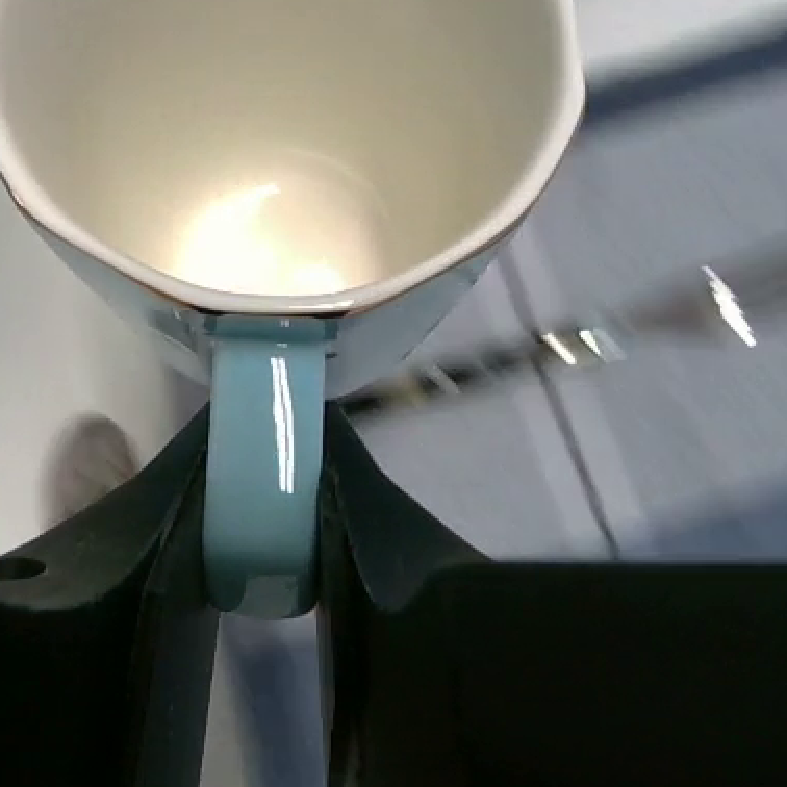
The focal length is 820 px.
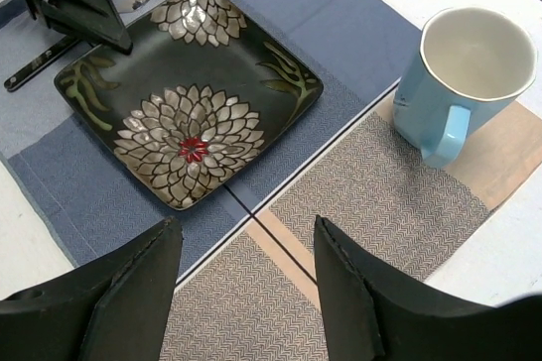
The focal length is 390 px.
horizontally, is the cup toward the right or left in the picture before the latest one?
left
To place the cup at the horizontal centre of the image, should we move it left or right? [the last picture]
left
